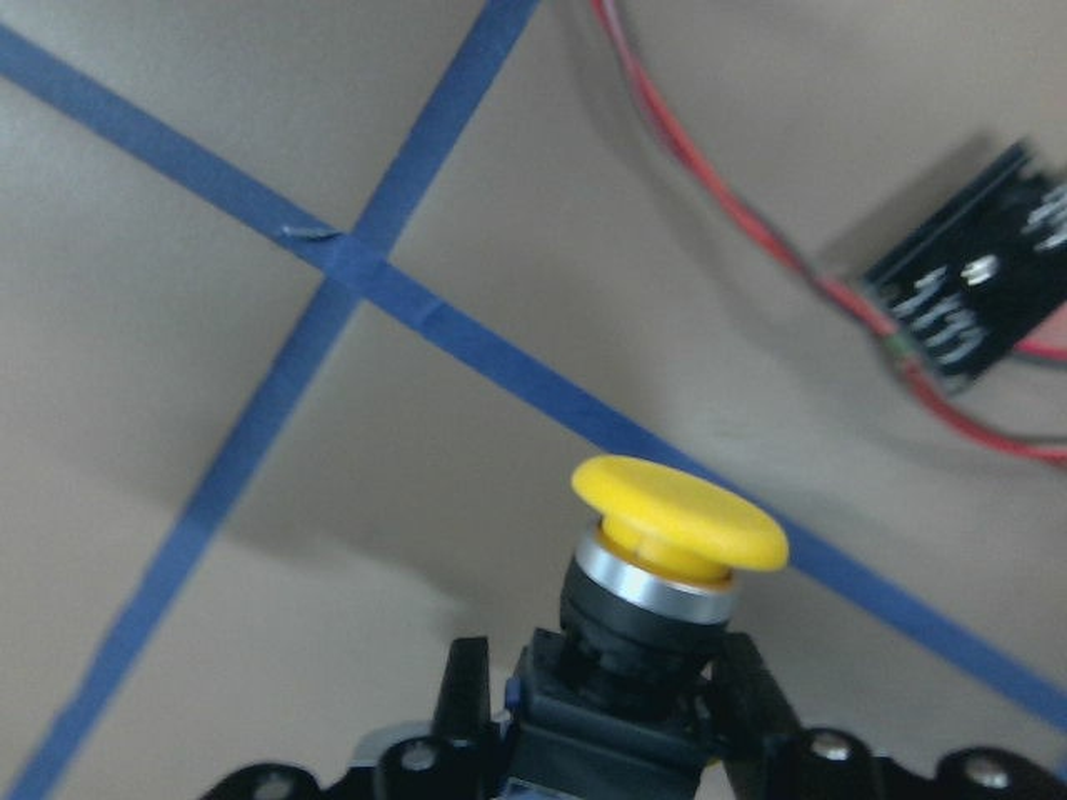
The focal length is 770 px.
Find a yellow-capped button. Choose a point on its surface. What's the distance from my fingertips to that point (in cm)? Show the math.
Where the fingertips would meet: at (597, 680), depth ≈ 16.0 cm
Yellow-capped button: at (684, 529), depth ≈ 13.0 cm
Forward = object depth − fingertip depth = 13.0 − 16.0 = -3.0 cm
Right of the fingertips ≈ 1.2 cm
Down from the fingertips ≈ -3.6 cm
Distance = √(forward² + right² + down²) = √((-3.0)² + 1.2² + (-3.6)²) = 4.8 cm
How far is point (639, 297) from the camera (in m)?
0.186
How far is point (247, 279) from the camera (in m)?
0.181
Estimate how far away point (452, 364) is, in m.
0.186
